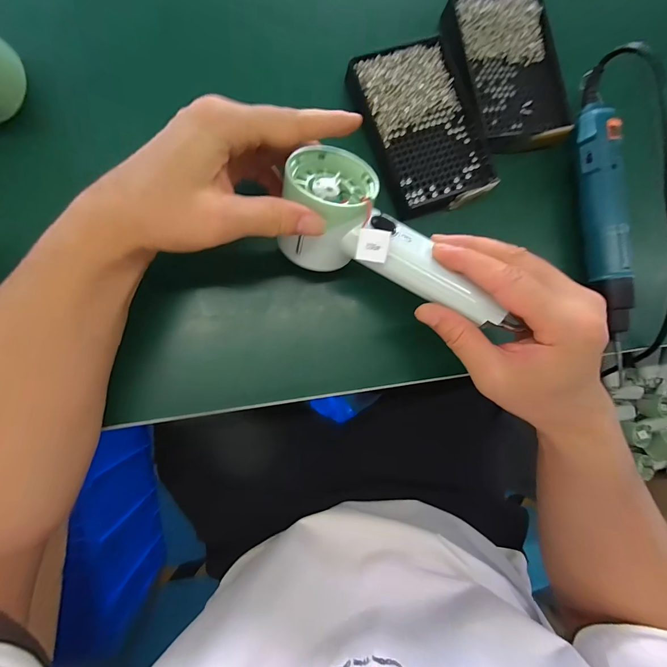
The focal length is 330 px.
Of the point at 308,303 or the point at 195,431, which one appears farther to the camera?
the point at 195,431

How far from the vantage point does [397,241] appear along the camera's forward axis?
223mm

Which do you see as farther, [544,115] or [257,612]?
[544,115]

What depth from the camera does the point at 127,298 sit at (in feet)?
0.69

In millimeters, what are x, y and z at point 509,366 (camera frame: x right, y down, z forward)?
(108, 20, 203)

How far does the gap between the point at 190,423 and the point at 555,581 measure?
0.40 metres

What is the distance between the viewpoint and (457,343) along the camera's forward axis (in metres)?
0.22

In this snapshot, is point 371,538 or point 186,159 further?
point 371,538

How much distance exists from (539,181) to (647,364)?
2.901 feet

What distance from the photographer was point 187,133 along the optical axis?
174 mm

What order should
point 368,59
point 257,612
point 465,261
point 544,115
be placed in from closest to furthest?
point 465,261 < point 257,612 < point 368,59 < point 544,115

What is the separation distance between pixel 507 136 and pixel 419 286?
0.18 m

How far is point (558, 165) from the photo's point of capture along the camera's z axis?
0.31m

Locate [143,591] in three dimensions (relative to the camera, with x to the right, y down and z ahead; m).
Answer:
(-0.451, 0.610, 0.781)

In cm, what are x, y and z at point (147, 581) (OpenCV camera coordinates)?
(-45.2, 60.1, 80.0)

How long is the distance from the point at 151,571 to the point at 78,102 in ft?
3.28

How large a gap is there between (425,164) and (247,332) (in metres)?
0.21

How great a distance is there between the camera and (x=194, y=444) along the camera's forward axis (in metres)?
0.42

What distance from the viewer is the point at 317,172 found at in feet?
0.77

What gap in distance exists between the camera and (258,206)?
0.615 feet

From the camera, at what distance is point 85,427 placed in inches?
8.64

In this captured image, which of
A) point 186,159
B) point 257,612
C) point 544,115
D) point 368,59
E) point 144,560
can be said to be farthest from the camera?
point 144,560

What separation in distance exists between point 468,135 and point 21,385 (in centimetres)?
37.1
